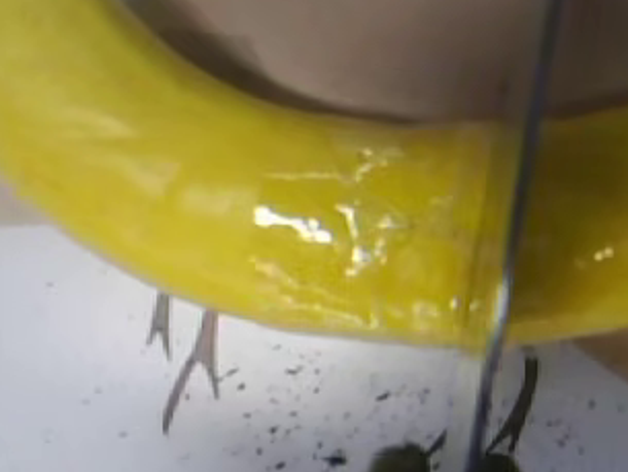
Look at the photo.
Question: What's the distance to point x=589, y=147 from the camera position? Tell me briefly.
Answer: In this image, the depth of point x=589, y=147 is roughly 13.3cm.

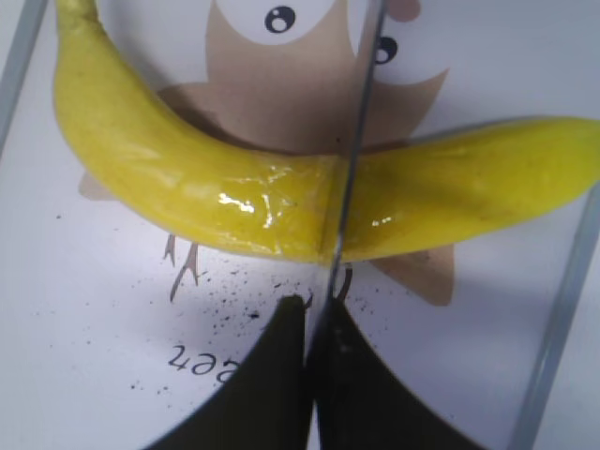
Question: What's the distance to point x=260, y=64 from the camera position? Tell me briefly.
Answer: In this image, the depth of point x=260, y=64 is roughly 15.3cm.

